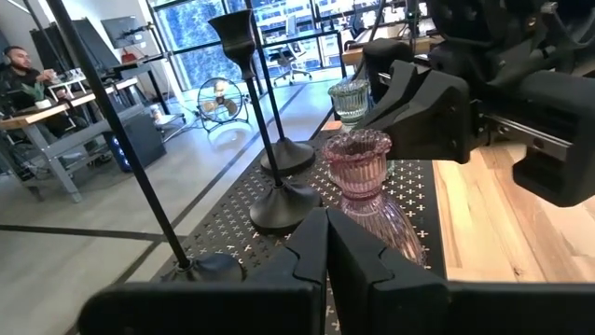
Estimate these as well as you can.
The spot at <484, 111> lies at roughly 18 cm from the camera.
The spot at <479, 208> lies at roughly 43 cm from the camera.
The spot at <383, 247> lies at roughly 7 cm from the camera.
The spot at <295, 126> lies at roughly 330 cm from the camera.
